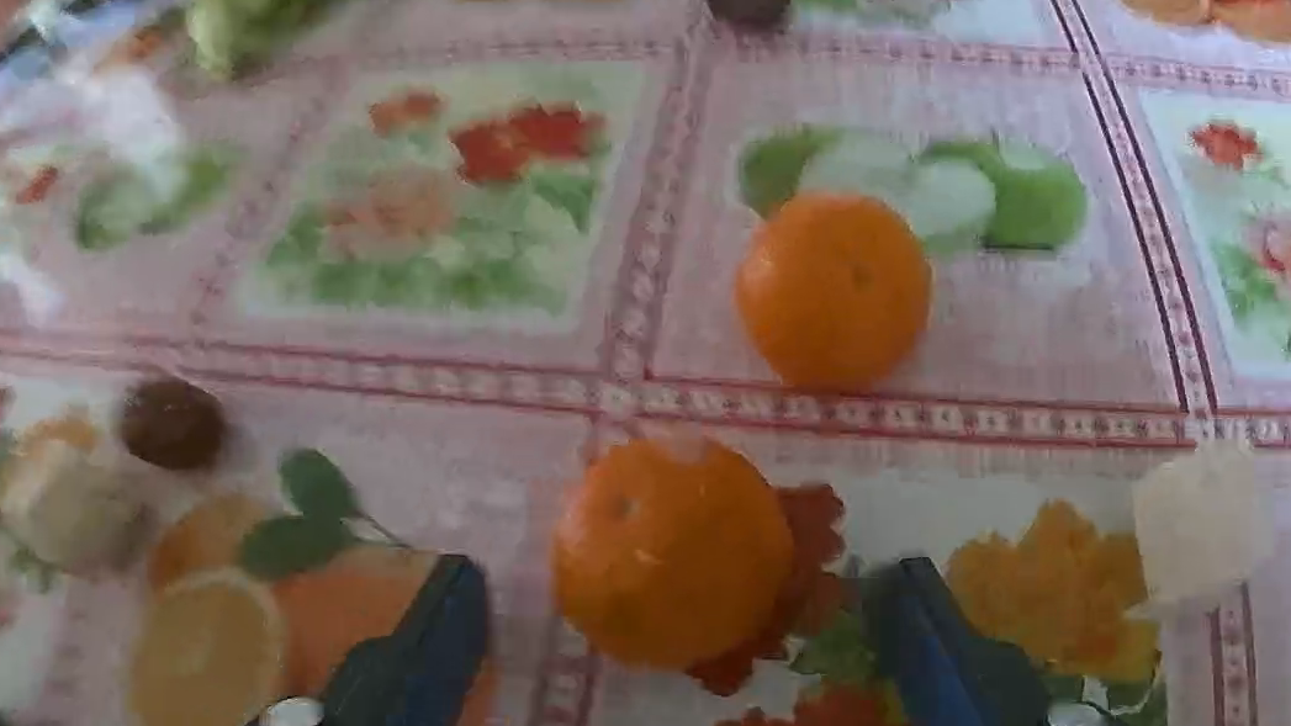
[INFO] the orange at pixel 836,282 real width: 3.5 centimeters
[INFO] depth reading for the orange at pixel 836,282: 12.5 centimeters
